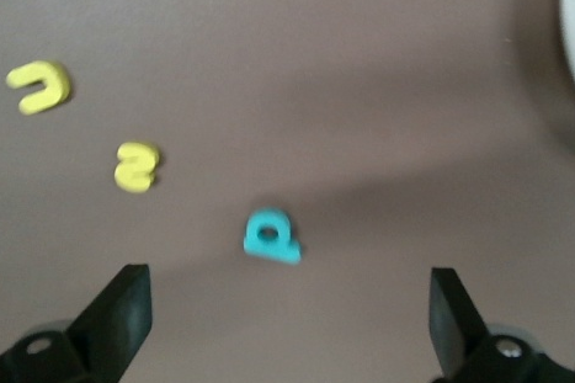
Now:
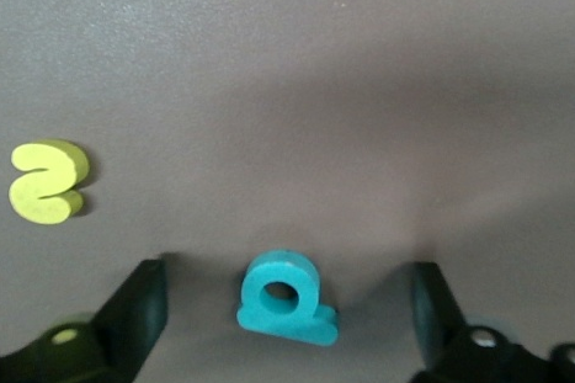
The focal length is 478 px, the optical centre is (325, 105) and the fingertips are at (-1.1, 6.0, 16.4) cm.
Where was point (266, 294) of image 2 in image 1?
[260, 232]
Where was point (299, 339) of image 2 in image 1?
[278, 259]
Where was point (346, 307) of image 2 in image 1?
[305, 241]
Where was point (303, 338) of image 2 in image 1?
[280, 259]
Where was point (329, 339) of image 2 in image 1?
[295, 260]
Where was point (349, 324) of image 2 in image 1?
[307, 249]
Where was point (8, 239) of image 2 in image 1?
[112, 202]
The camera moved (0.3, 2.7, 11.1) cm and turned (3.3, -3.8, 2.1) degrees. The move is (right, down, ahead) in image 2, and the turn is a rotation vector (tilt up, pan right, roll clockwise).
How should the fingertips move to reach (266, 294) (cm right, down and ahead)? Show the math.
Same point in image 1: (260, 232)
Lens distortion: small
Without the rotation = (260, 232) rotated by (-3.3, 3.8, -2.1) degrees = (296, 263)
Parallax in y = 263 - 294 = -31 px
Pixels from centre = 263 - 105 = 158 px
Depth = (focal length × move down - pixels from centre × move ahead) / parallax = (478 × 2.7 - 158 × 11.1) / (-31) = (1290.6 - 1753.8) / (-31) = -463.2 / (-31) = 14.9 cm
Right of the camera = (x - centre x) × depth / focal length = (266 - 325) × 14.9 / 478 = -1.8 cm
Down from the camera = (y - centre y) × depth / focal length = (294 - 105) × 14.9 / 478 = 5.9 cm
Offset = (right, down, depth) - fingertips = (-1.8, 5.9, 14.9) - (-1.1, 6.0, 16.4) = (-0.7, -0.1, -1.5) cm
Between the fingers? yes
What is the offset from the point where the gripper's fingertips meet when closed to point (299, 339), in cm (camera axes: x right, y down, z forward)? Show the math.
Same point in image 1: (278, 259)
Lens distortion: small
Without the rotation = (278, 259) rotated by (-3.3, 3.8, -2.1) degrees = (315, 290)
Parallax in y = 290 - 339 = -49 px
Pixels from centre = 290 - 105 = 185 px
Depth = (focal length × move down - pixels from centre × move ahead) / parallax = (478 × 2.7 - 185 × 11.1) / (-49) = (1290.6 - 2053.5) / (-49) = -762.9 / (-49) = 15.6 cm
Right of the camera = (x - centre x) × depth / focal length = (299 - 325) × 15.6 / 478 = -0.8 cm
Down from the camera = (y - centre y) × depth / focal length = (339 - 105) × 15.6 / 478 = 7.6 cm
Offset = (right, down, depth) - fingertips = (-0.8, 7.6, 15.6) - (-1.1, 6.0, 16.4) = (0.3, 1.6, -0.8) cm
Between the fingers? maybe
